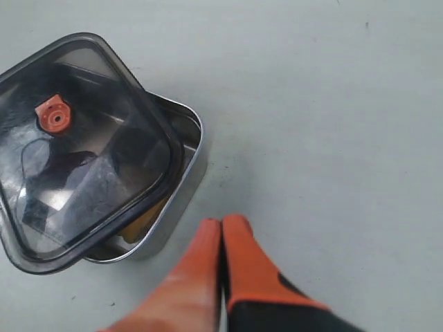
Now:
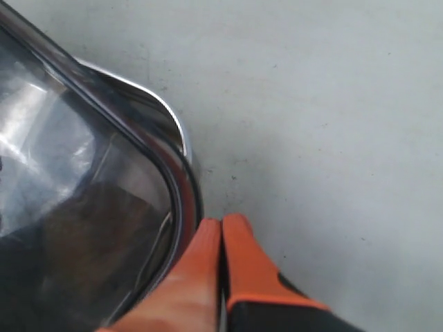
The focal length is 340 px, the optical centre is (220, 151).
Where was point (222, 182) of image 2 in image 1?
[219, 169]
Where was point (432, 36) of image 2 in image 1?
[335, 94]
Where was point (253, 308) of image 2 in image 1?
on the gripper
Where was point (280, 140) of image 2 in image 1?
[253, 146]
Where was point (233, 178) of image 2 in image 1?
[226, 167]
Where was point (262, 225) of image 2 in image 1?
[242, 191]
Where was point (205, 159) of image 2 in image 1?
[209, 157]
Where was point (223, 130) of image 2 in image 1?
[221, 142]
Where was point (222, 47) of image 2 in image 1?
[222, 100]
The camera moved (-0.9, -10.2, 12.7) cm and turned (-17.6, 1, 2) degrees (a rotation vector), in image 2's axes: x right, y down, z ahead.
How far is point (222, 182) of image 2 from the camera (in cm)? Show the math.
Match in image 1: (219, 169)
Lens distortion: small
With the camera's turn undone = (219, 169) rotated by (17.6, -1, -2) degrees = (212, 63)
Shift in y = 63 - 182 = -119 px
Pixels from centre = 63 - 151 = -88 px
Depth = (focal length · move down - pixels from centre · move ahead) / shift = (340 · (-10.2) - (-88) · 12.7) / (-119) = (-3468 - (-1117.6)) / (-119) = -2350.4 / (-119) = 19.8 cm
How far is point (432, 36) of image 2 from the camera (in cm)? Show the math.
Match in image 1: (335, 94)
Lens distortion: small
With the camera's turn undone = (335, 94) rotated by (17.6, -1, -2) degrees = (336, -27)
Shift in x = 336 - 432 = -96 px
Pixels from centre = 336 - 220 = 116 px
Depth = (focal length · move right - pixels from centre · move ahead) / shift = (340 · (-0.9) - 116 · 12.7) / (-96) = (-306 - 1473.2) / (-96) = -1779.2 / (-96) = 18.5 cm
